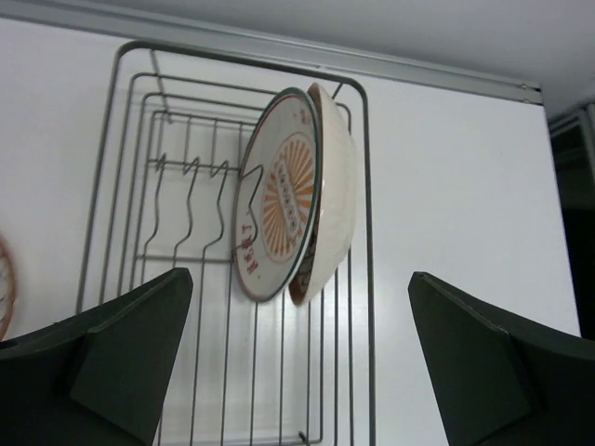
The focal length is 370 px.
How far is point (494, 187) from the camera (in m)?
0.556
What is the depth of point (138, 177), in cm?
42.4
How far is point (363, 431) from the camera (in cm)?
42.7
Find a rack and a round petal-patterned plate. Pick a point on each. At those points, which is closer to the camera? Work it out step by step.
Rack: at (275, 372), depth ~ 41.4 cm
Round petal-patterned plate: at (277, 192), depth ~ 33.4 cm
Compare the depths: 33.4 < 41.4
Closer to the camera: round petal-patterned plate
